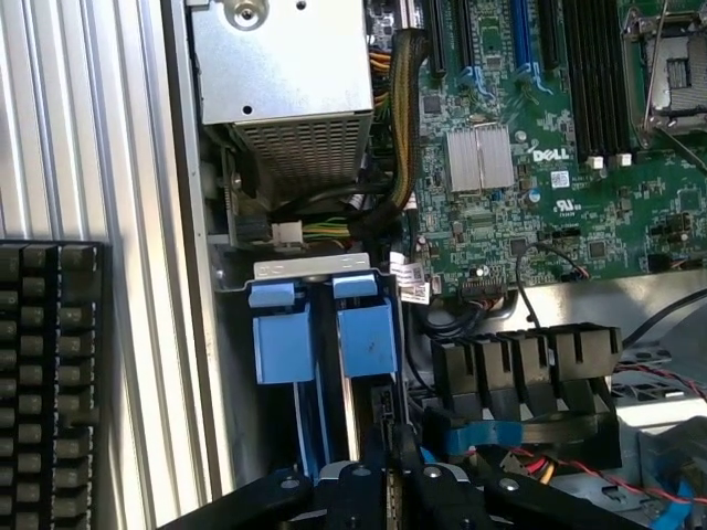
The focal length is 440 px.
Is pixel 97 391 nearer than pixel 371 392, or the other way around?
pixel 371 392

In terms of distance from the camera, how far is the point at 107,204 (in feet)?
1.043

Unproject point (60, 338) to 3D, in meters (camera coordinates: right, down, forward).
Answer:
(-0.192, 0.045, 0.283)

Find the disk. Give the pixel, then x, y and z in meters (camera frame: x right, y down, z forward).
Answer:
(367,337), at (0.006, 0.026, 0.166)

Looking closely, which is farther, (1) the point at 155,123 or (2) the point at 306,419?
(1) the point at 155,123

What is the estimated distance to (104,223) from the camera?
0.318 m

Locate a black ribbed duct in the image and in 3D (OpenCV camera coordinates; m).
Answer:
(520, 364), at (0.090, 0.051, 0.232)

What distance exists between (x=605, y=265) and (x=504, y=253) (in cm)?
7.5

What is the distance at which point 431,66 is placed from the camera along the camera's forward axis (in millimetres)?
300

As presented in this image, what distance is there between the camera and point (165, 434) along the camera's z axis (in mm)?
324

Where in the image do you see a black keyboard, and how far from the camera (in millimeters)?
(49, 375), 285 millimeters

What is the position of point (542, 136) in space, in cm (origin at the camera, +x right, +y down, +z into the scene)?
(13.5, -9.5, 30.6)

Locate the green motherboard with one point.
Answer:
(529,166)

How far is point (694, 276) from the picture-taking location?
323 mm

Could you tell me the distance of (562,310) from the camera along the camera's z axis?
0.321 meters

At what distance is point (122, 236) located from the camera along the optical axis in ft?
1.046

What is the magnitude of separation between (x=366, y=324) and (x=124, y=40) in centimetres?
30.0

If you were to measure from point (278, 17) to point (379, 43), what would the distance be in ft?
0.528

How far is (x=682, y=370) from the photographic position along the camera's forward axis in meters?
0.267

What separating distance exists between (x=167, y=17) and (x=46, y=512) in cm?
31.1

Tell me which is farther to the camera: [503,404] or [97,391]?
[97,391]
